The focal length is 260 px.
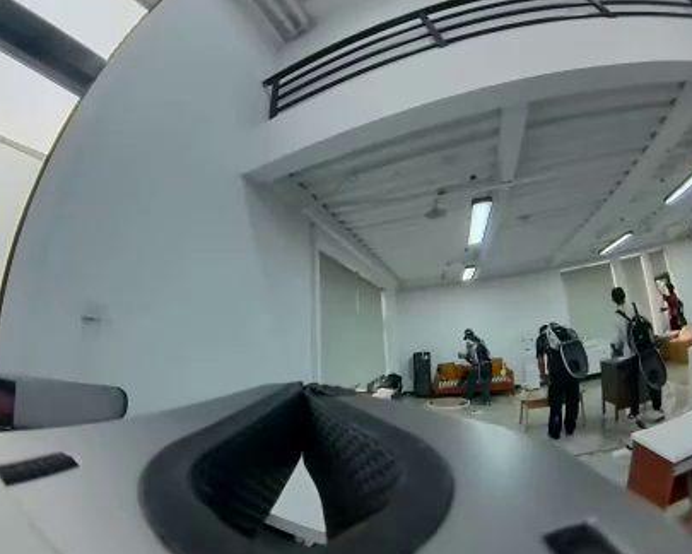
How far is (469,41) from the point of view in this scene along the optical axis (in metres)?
1.238

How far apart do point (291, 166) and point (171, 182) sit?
0.872m

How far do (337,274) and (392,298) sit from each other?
3110 mm

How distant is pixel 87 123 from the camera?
2.359 ft

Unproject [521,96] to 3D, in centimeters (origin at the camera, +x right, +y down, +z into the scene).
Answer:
(109.5, -102.7, 120.4)

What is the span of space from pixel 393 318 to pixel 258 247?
16.971 feet

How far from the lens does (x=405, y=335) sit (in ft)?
21.666

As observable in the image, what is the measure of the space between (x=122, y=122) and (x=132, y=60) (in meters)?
0.476

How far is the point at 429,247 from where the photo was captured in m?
4.402

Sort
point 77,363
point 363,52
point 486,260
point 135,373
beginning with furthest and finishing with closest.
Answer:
point 486,260 → point 363,52 → point 135,373 → point 77,363

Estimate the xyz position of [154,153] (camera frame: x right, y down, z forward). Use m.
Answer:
(-1.058, -0.690, 1.093)

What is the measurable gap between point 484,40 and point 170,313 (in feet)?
8.278

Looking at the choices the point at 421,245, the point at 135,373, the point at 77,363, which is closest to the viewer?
the point at 77,363

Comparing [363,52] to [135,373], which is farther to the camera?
[363,52]

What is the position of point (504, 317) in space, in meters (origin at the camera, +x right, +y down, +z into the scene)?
(3.817, 0.996, 5.853)

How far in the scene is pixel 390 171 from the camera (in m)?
2.346

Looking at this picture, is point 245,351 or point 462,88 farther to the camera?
point 245,351

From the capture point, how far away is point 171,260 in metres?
1.188

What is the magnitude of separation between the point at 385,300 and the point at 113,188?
5878 mm

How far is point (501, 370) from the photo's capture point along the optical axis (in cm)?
553.2

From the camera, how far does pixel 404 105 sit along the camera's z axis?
4.409 feet

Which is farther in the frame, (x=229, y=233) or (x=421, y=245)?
(x=421, y=245)

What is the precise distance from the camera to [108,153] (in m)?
0.841
